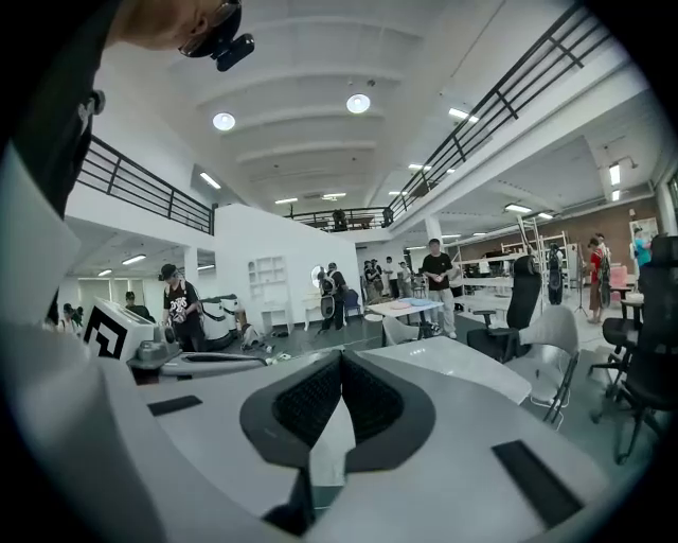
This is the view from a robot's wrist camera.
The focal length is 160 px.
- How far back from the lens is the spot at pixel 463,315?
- Around 316.3 cm.
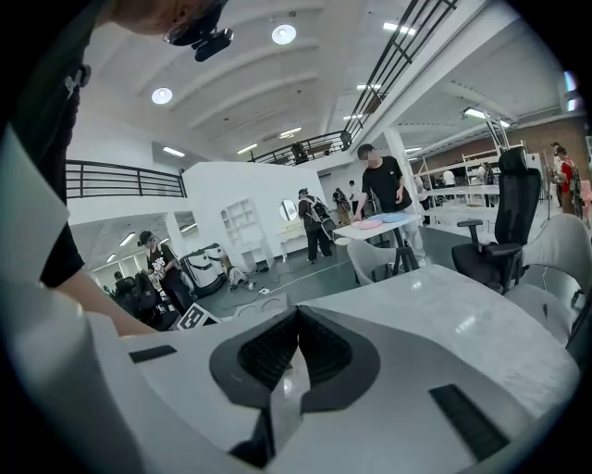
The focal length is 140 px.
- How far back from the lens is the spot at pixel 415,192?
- Around 255.7 cm.
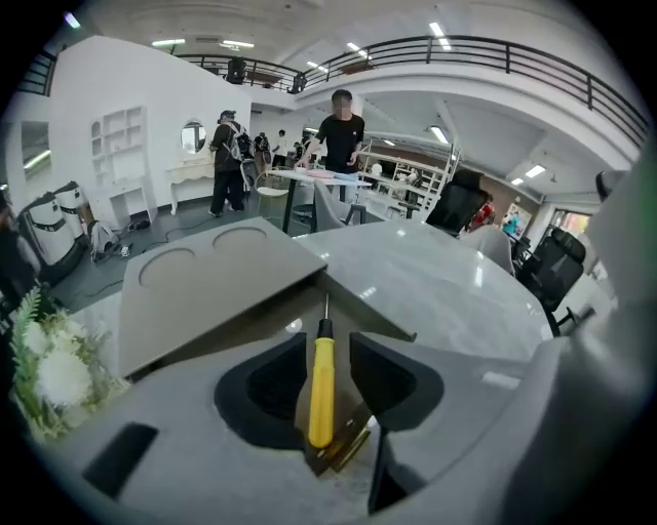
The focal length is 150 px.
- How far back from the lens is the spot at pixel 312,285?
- Around 20.9 cm.
